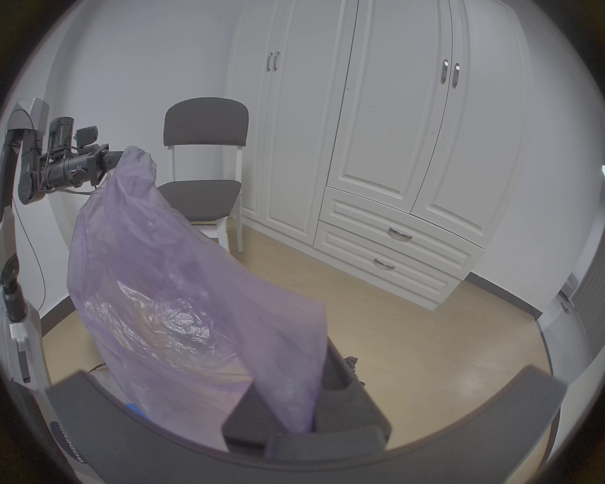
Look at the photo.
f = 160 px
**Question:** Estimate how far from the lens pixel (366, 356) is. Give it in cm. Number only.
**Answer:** 53.4

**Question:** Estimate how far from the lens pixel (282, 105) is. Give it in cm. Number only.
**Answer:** 65.9

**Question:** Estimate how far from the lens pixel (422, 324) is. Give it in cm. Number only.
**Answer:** 66.7

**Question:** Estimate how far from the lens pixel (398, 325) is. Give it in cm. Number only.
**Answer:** 66.0

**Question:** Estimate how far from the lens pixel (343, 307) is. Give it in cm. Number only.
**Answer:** 73.0

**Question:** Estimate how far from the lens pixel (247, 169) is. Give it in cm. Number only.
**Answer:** 94.7

